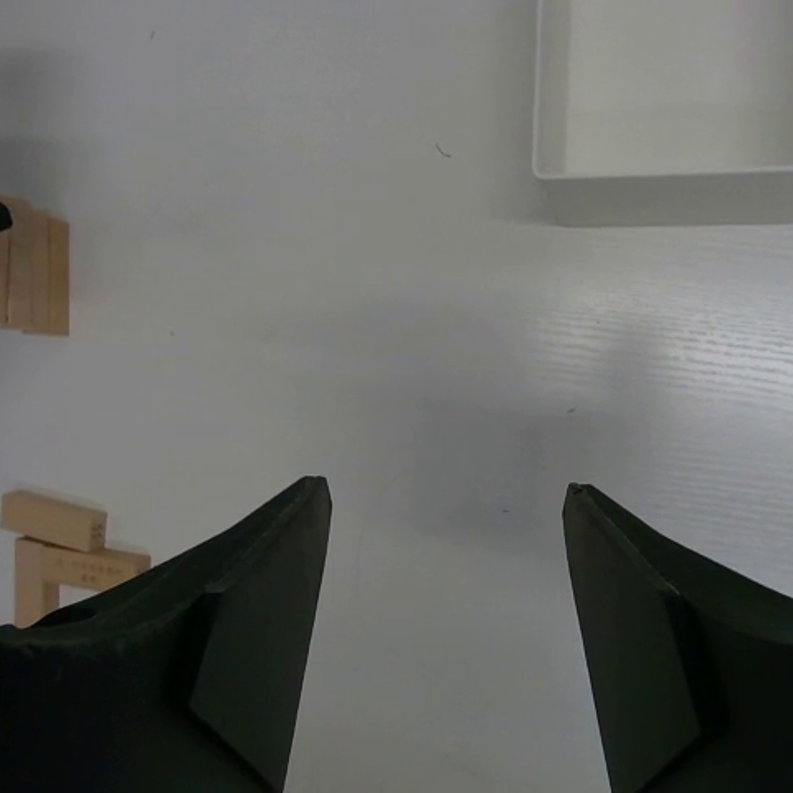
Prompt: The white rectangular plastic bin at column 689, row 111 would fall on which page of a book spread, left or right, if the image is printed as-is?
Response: right

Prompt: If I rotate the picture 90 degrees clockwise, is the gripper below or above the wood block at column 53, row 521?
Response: below

